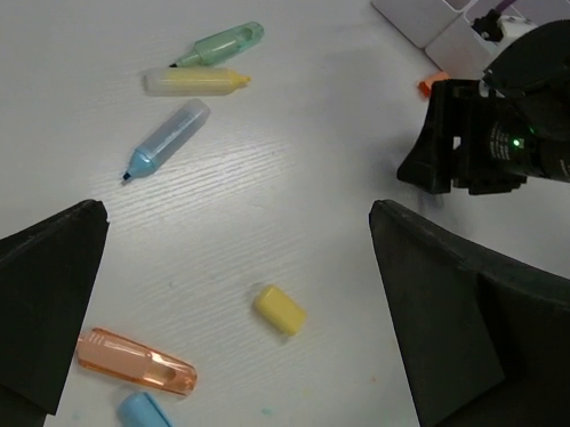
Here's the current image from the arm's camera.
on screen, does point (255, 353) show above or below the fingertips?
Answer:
below
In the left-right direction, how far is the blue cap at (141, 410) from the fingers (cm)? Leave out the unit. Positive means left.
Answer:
+7.2
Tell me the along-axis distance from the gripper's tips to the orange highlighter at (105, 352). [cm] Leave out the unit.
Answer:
0.8
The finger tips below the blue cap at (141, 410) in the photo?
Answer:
no
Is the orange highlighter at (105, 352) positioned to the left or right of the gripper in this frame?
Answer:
left
